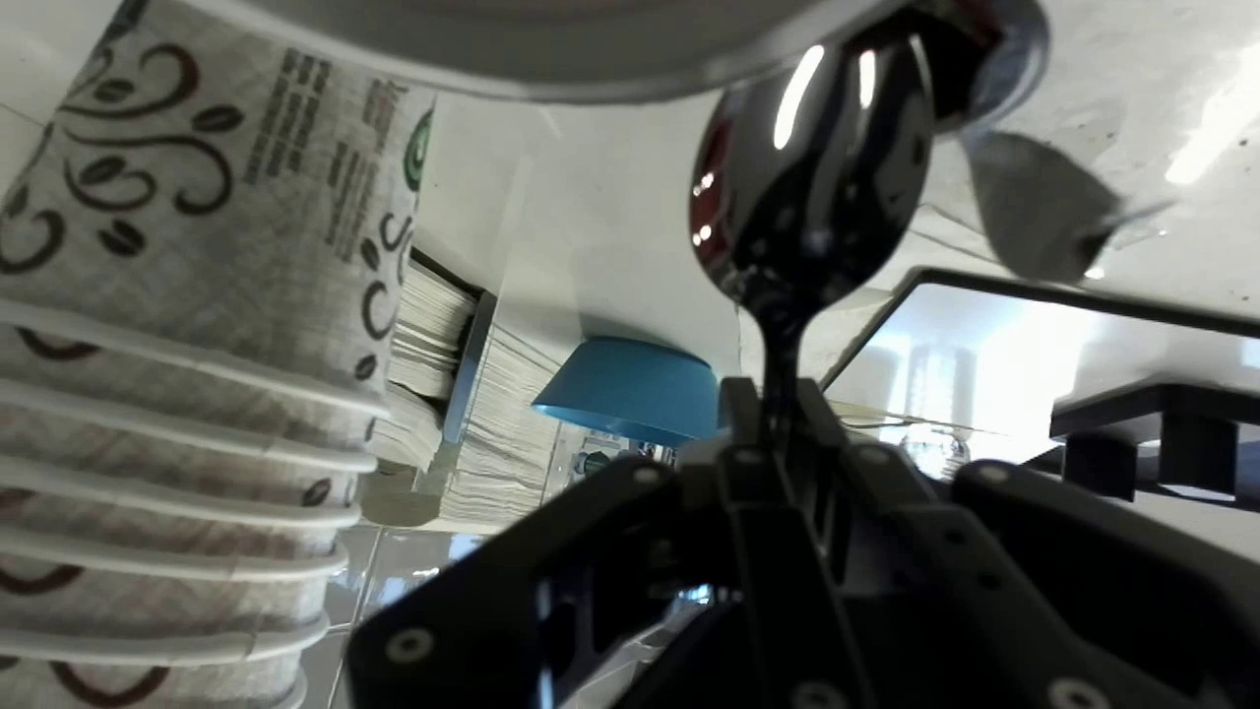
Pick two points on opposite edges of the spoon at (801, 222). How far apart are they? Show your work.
Physical size ≈ 4.3 cm
Opposite edges: (694, 173), (886, 261)
Size in pixels = √((886 − 694)² + (261 − 173)²) = 211 px
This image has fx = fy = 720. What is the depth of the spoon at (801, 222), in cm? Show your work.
Depth = focal length × physical size / size in pixels = 720 × 4.3 / 211 = 14.7 cm
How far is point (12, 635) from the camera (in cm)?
11.0
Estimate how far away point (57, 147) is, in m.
0.13
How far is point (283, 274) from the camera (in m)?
0.14
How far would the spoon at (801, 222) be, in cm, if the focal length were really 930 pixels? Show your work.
Depth = focal length × physical size / size in pixels = 930 × 4.3 / 211 = 19.0 cm
